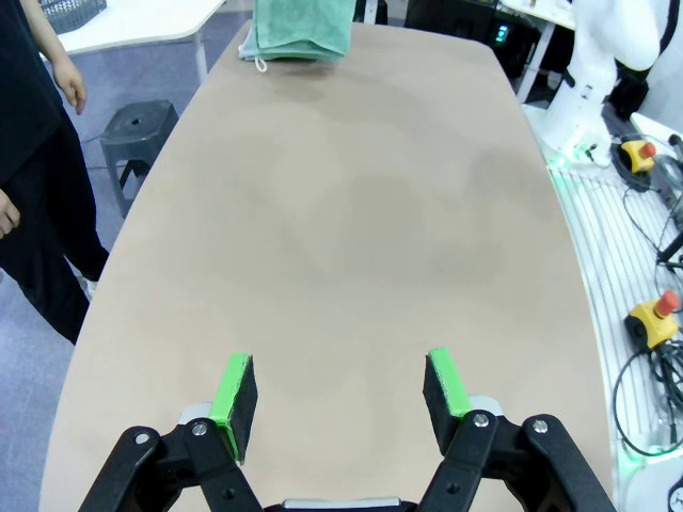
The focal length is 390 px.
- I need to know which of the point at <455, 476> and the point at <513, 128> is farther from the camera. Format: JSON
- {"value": "point at <513, 128>"}
